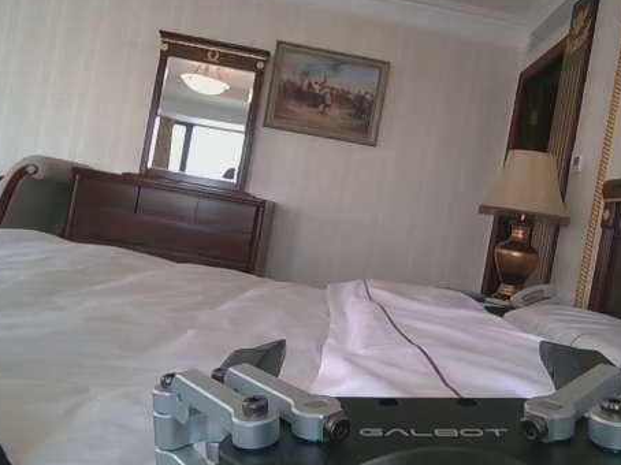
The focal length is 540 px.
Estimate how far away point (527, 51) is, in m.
3.742
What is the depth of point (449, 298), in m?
1.503
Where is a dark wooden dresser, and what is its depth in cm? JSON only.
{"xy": [183, 223], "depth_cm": 319.3}
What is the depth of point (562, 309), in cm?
179.2
